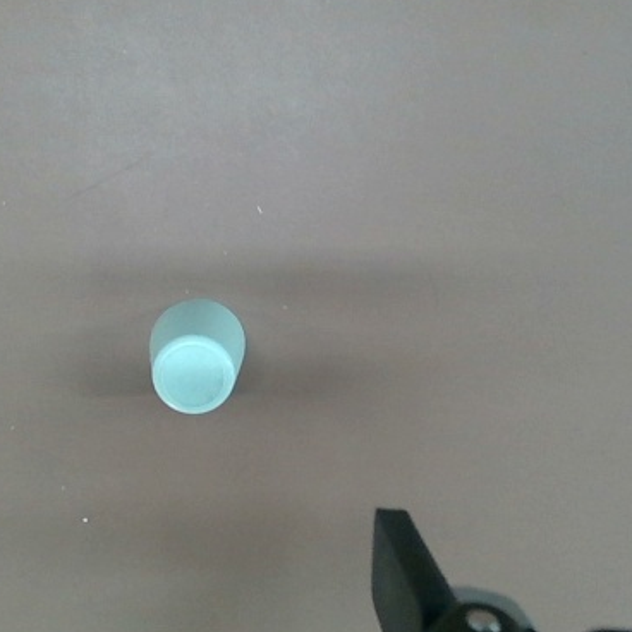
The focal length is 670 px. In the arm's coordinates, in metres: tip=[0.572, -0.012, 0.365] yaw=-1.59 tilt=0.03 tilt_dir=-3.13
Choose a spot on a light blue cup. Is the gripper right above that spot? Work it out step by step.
Light blue cup: pixel (198, 340)
Going straight down, the gripper lands at: (209, 291)
Error right in the picture ≈ -0.007 m
Error up in the picture ≈ -0.020 m
Picture right, in the arm's axes = (cos(yaw), sin(yaw)) = (cos(-1.59), sin(-1.59)) = (-0.019, -1.000)
Picture up, in the arm's axes = (-sin(yaw), cos(yaw)) = (1.000, -0.019)
Move = error right * picture right + error up * picture up = -0.007 * (-0.019, -1.000) + (-0.020) * (1.000, -0.019) = (-0.020, 0.007) m
Goal = tip + move = (0.572, -0.012) + (-0.020, 0.007) = (0.552, -0.005) m
Length of the move = sqrt((-0.020)^2 + 0.007^2) = 0.021 m
Lined up (within 0.02 m)? 0.021 >= 0.02, so no
